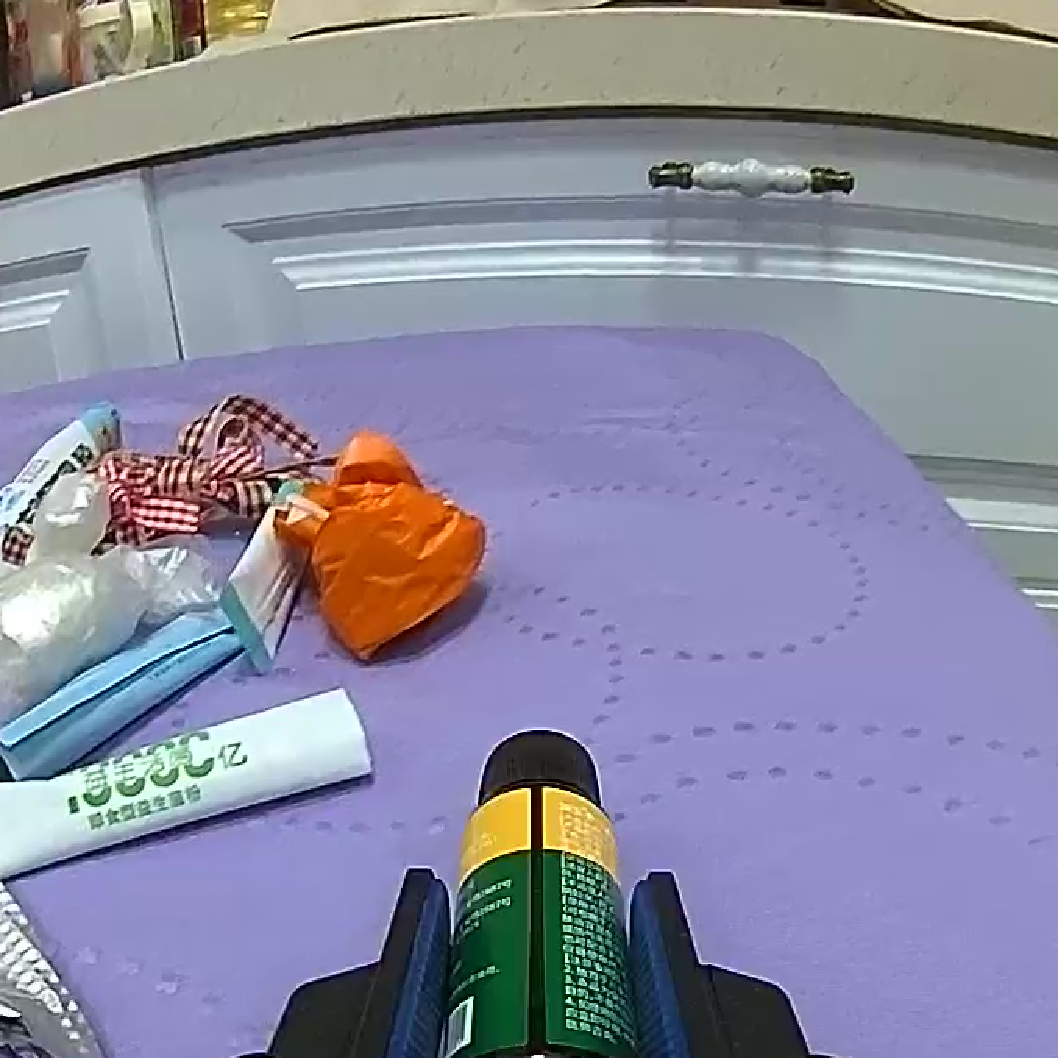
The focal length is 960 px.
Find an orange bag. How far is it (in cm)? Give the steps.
Location: (397, 550)
Opposite edges: (320, 599), (431, 491)
Size in the image = √((431 - 320)² + (599 - 491)²) = 155 px
Actual size ≈ 3.6 cm
Depth = focal length · actual size / size in the image = 960 · 3.6 / 155 = 22.3 cm
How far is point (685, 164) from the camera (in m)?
0.499
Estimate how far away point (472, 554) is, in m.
0.226
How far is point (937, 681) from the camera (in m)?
0.207
